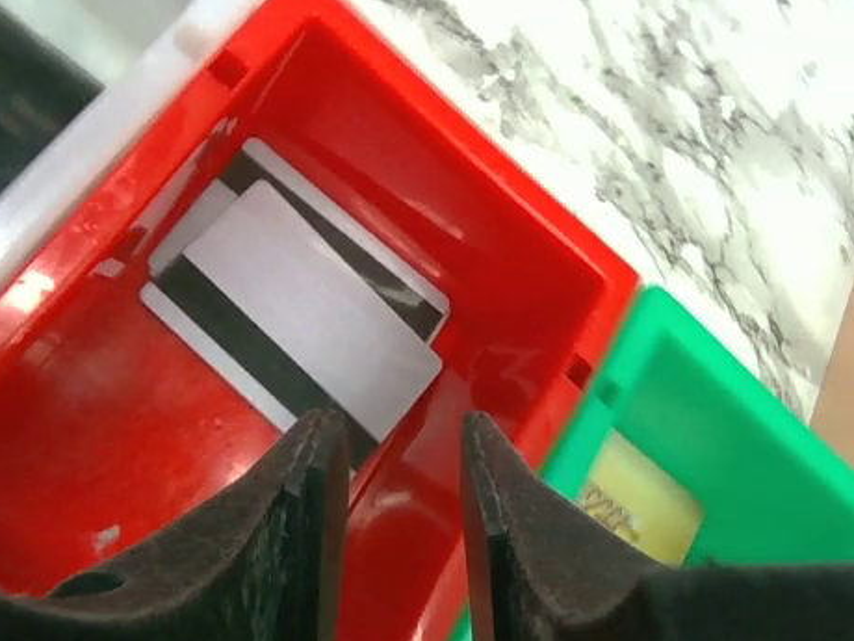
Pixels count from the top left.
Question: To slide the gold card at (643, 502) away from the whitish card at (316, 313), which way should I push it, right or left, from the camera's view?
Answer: Right.

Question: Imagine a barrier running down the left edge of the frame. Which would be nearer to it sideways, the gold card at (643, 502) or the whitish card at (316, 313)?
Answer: The whitish card.

